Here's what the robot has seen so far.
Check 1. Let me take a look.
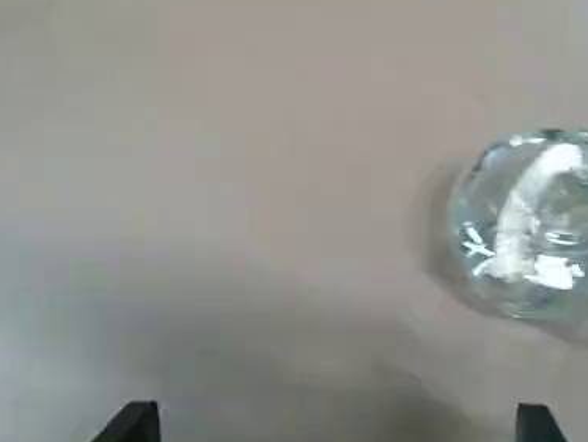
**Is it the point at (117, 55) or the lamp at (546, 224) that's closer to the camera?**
Closer: the lamp at (546, 224)

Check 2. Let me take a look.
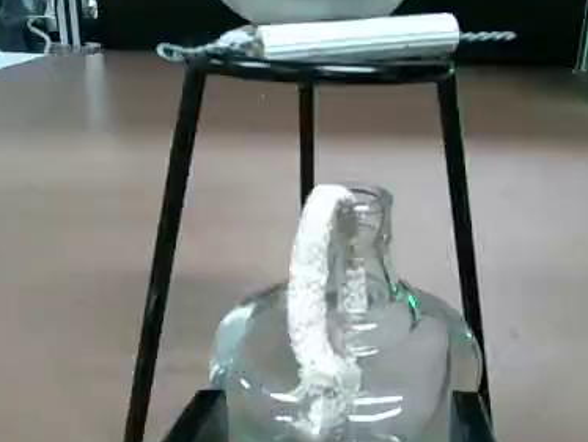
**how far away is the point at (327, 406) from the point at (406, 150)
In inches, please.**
Straight line: 19.1 in.

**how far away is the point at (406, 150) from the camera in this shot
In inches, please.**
Its depth is about 23.8 in.

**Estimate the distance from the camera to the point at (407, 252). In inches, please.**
14.4 in from the camera.

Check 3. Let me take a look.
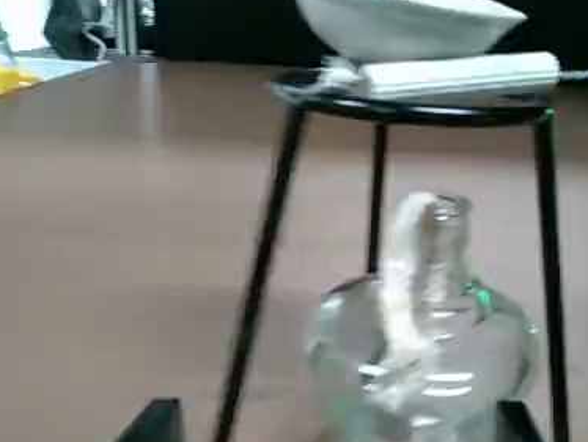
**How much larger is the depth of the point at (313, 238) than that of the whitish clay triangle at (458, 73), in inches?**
About 10.3 in further away.

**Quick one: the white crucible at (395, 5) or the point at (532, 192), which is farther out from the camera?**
The point at (532, 192) is more distant.

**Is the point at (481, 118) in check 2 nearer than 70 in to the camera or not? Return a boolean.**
true

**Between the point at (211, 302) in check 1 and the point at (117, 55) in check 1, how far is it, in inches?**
Just about 6.1 in.

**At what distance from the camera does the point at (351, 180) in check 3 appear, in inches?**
21.4 in from the camera.

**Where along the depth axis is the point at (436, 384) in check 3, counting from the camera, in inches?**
The camera is 7.0 in from the point at (436, 384) in check 3.

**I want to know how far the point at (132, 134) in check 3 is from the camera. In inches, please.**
Its depth is about 27.2 in.

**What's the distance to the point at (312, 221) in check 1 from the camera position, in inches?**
11.5 in, roughly.

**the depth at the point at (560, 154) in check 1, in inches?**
Roughly 7.5 in from the viewpoint.

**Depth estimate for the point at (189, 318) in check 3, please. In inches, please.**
I'd say 12.0 in.

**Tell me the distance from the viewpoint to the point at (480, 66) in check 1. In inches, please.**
It's roughly 12.3 in from the lens.

